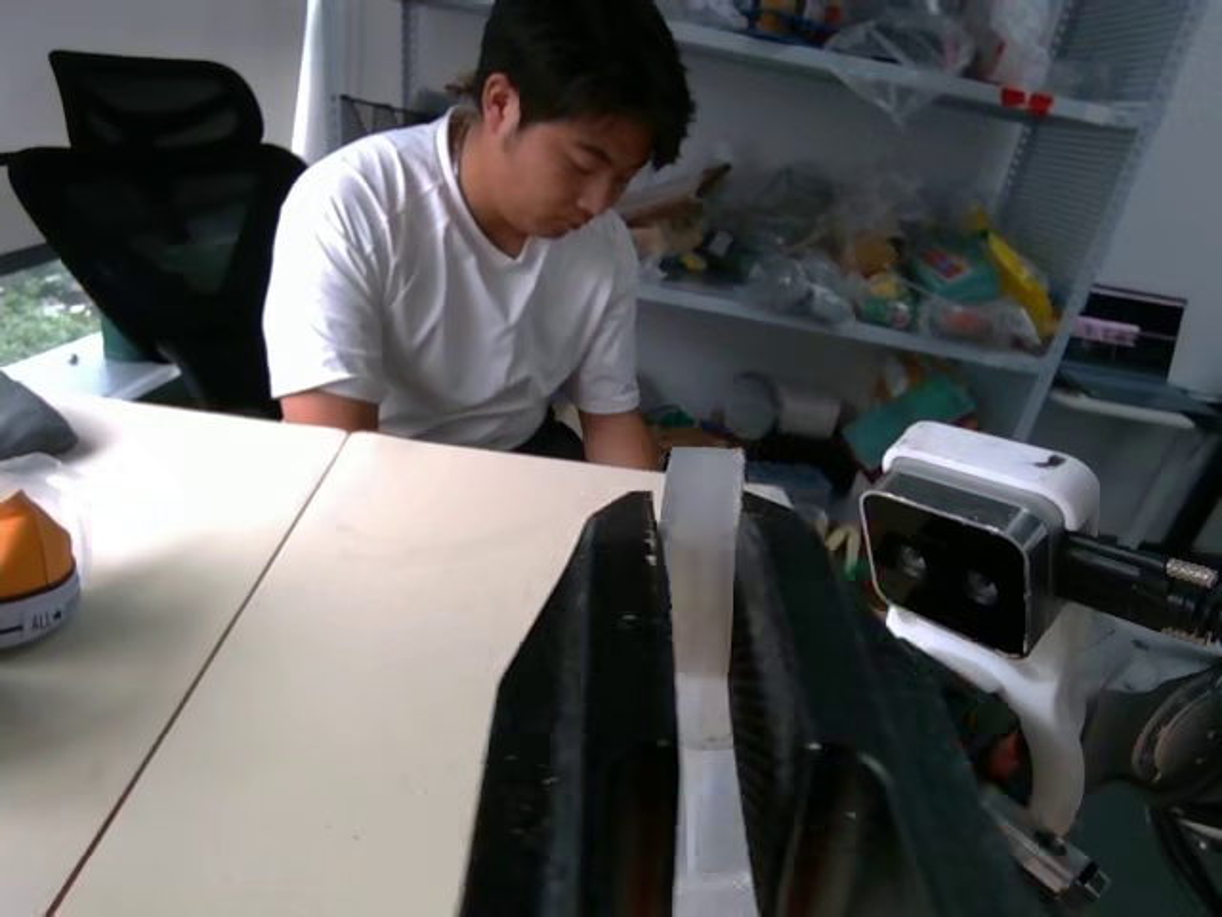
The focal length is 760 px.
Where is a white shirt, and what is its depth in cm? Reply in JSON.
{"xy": [480, 287], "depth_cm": 87.0}
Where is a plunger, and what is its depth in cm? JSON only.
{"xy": [701, 575], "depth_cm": 8.6}
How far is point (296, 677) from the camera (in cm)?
38.7
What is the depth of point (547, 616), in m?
0.076
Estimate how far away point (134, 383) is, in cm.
118.8
